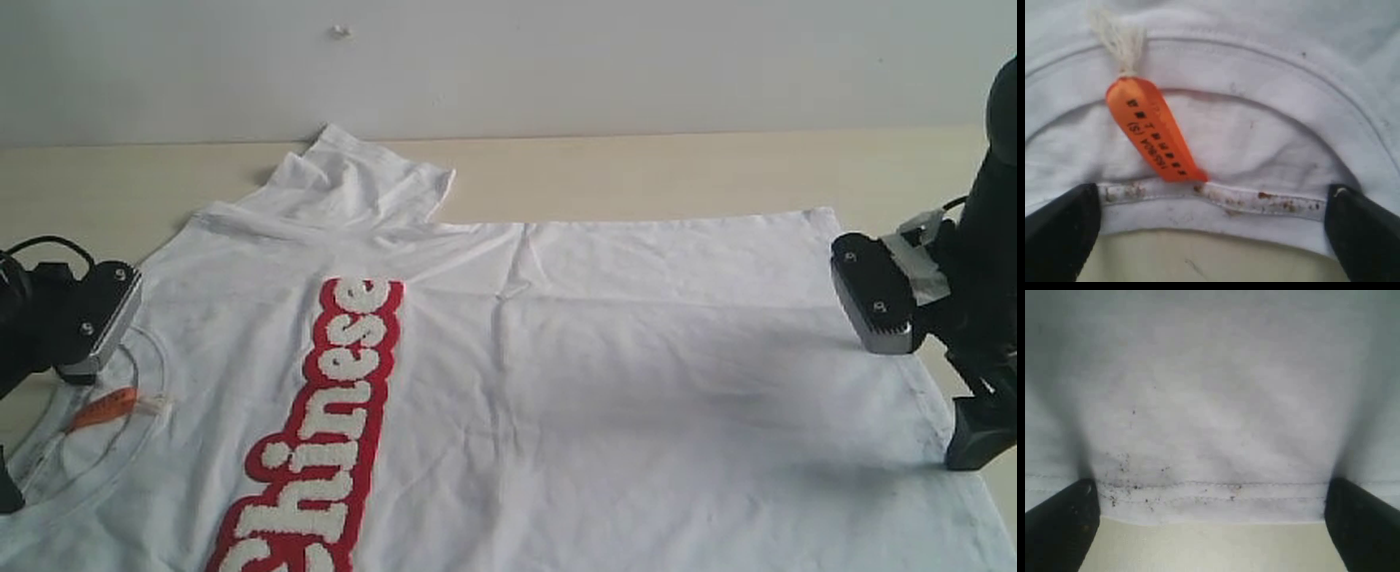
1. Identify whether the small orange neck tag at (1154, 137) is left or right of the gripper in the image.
Left.
